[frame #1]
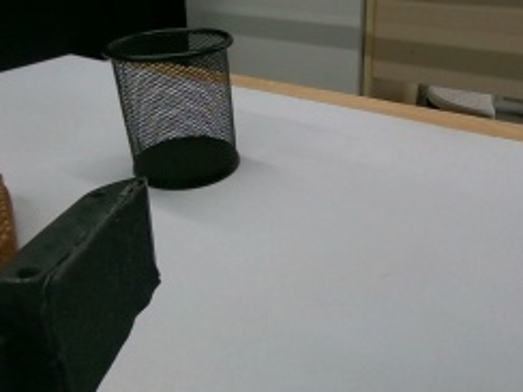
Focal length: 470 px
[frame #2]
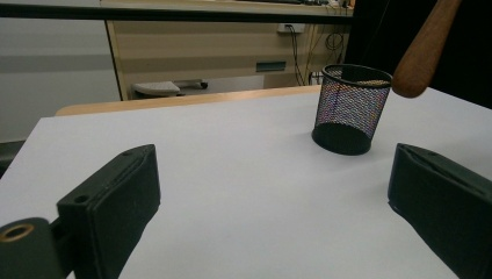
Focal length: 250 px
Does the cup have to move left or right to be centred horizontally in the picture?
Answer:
Left
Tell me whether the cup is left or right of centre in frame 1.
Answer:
Left
